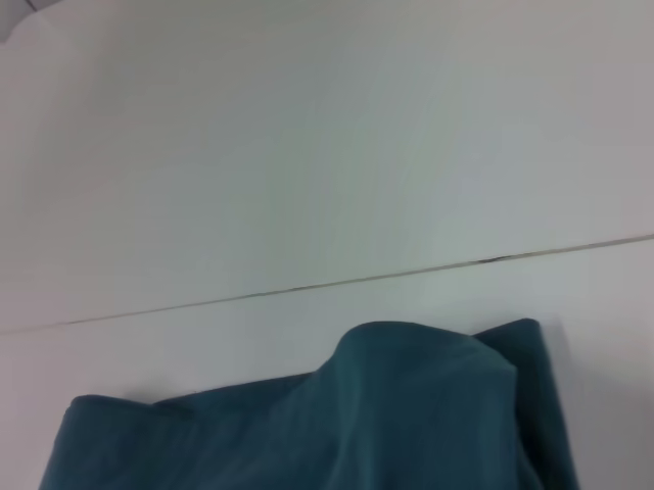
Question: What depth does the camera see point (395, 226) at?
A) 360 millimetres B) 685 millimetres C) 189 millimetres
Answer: A)

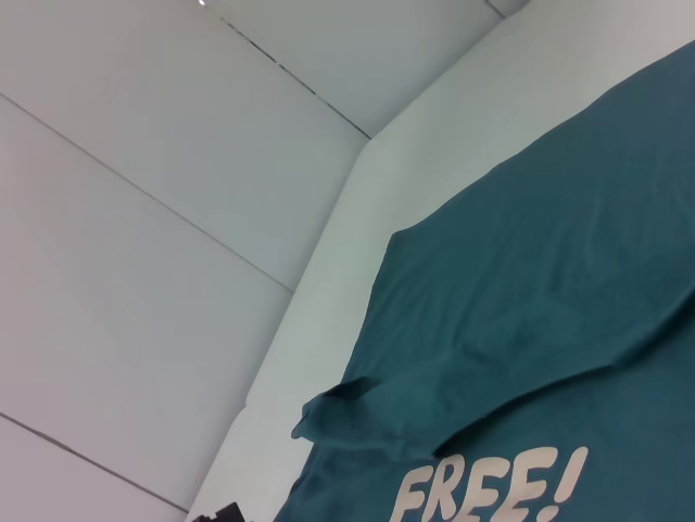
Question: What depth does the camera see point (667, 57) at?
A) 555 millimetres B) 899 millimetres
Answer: A)

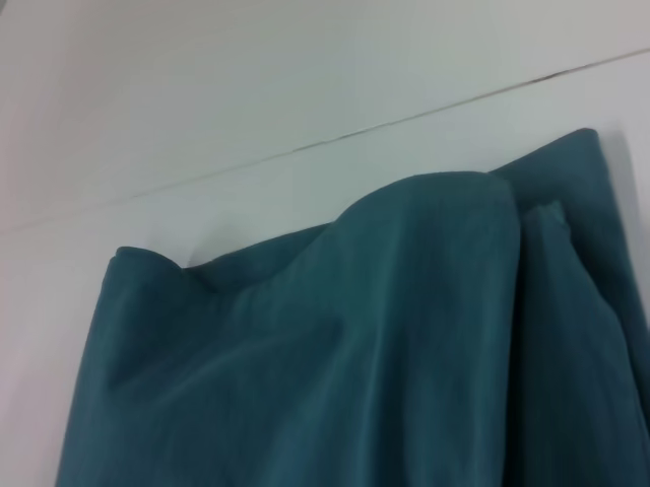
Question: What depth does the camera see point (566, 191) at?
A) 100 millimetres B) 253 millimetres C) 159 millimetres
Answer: B)

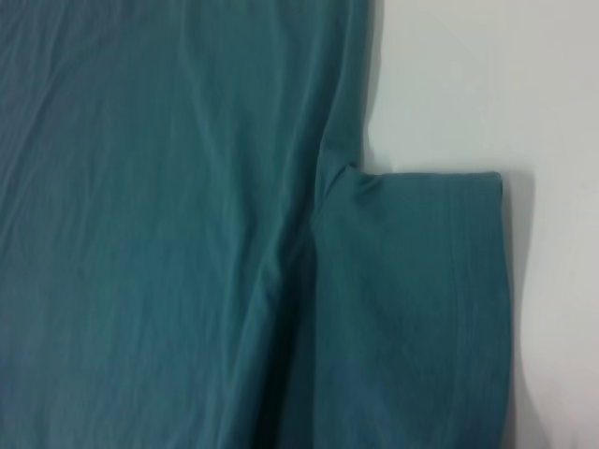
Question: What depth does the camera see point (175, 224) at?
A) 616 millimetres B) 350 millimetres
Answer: B)

